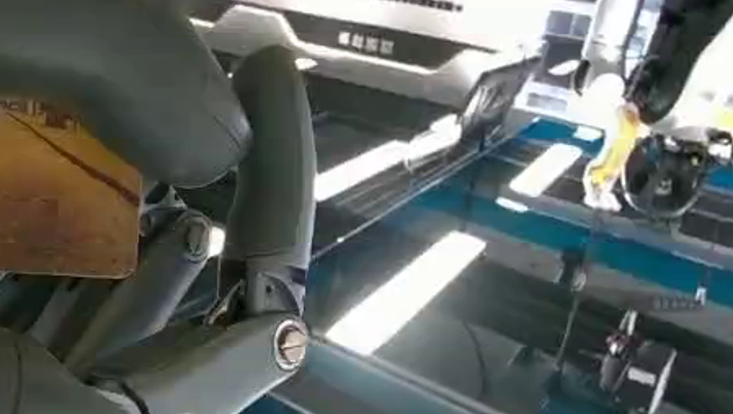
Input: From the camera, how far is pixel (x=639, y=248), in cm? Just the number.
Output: 426.3
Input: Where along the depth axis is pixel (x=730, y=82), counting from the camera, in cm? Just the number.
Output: 184.3
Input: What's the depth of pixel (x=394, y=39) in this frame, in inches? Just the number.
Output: 302.2
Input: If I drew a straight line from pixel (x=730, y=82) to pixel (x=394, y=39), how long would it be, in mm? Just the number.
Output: 6048
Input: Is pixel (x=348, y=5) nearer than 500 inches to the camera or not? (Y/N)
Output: Y
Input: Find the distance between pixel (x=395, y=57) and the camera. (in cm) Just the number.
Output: 771.4
